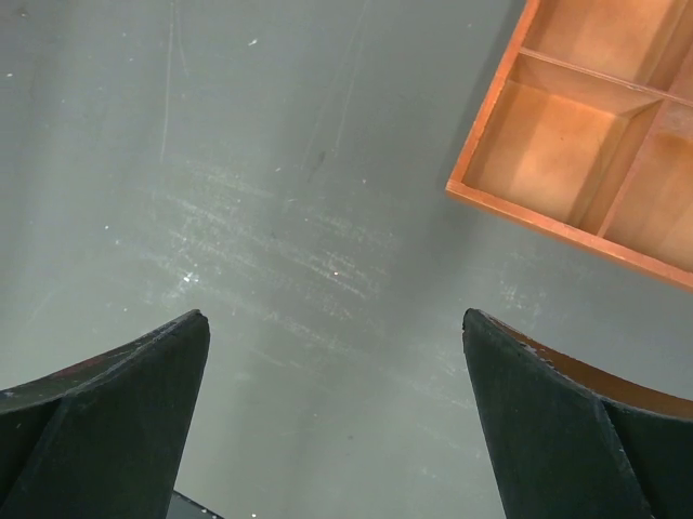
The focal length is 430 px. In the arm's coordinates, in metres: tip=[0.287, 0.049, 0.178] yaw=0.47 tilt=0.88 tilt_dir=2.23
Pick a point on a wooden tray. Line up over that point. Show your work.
Wooden tray: pixel (578, 148)
Where the gripper would land: (388, 288)
Offset right in the image ~ 0.126 m
Offset up in the image ~ 0.095 m
Image right, in the arm's axes = (cos(yaw), sin(yaw)) = (cos(0.47), sin(0.47)) = (0.892, 0.453)
Image up, in the arm's axes = (-sin(yaw), cos(yaw)) = (-0.453, 0.892)
Move = offset right * image right + offset up * image up = 0.126 * (0.892, 0.453) + 0.095 * (-0.453, 0.892) = (0.069, 0.142) m
Target = tip + move = (0.287, 0.049) + (0.069, 0.142) = (0.356, 0.191) m
Length of the move = sqrt(0.069**2 + 0.142**2) = 0.158 m
Lined up already (within 0.02 m)? 0.158 >= 0.02, so no
